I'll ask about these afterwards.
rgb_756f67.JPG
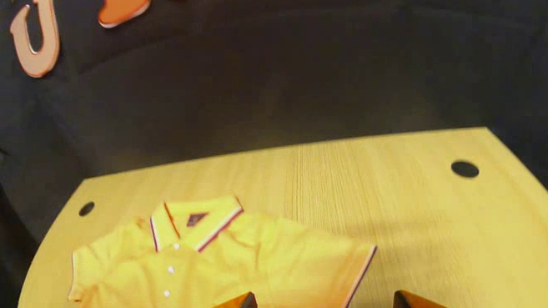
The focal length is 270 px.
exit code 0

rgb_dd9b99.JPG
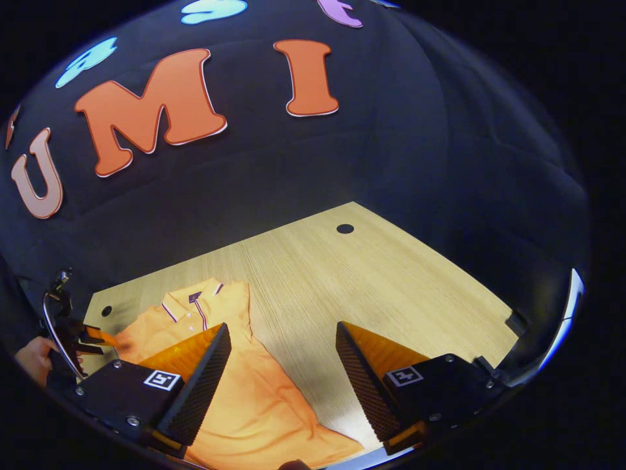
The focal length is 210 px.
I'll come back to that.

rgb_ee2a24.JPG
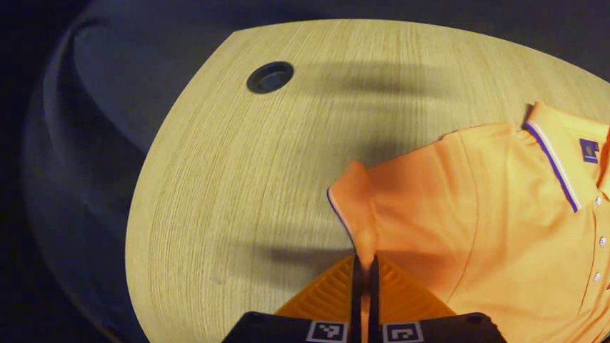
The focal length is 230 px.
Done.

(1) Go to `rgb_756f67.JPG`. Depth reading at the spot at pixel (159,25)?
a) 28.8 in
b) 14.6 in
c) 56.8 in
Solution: b
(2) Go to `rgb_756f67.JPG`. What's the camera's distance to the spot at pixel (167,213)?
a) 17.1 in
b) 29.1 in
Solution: a
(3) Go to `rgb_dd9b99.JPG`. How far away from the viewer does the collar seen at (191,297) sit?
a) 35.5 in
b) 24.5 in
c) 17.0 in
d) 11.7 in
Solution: c
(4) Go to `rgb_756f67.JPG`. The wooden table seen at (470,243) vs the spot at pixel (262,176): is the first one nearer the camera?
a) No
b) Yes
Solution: b
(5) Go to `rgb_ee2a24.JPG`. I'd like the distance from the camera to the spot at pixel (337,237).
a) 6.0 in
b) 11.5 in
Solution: a
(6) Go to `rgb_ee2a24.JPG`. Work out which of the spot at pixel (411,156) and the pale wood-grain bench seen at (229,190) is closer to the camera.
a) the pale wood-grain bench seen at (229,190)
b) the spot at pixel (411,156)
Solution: b
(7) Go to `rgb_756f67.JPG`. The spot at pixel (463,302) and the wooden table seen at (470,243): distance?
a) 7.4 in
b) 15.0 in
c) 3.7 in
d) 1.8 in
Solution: c
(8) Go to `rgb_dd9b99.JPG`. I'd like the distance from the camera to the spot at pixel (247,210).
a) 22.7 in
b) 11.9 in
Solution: a
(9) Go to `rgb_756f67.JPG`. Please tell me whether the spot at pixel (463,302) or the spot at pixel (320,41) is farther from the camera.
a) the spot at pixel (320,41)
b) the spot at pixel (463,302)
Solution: a
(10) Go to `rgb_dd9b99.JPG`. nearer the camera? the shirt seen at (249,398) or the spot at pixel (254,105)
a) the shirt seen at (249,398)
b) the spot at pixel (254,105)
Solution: a
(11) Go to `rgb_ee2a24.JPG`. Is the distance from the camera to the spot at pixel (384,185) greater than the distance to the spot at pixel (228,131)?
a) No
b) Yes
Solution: a
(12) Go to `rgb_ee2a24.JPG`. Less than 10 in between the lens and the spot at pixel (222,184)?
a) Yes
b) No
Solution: a
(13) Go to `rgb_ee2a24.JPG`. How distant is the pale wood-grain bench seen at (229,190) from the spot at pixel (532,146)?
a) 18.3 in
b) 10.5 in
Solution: b
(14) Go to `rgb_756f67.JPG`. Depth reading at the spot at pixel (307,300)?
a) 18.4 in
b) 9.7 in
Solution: b
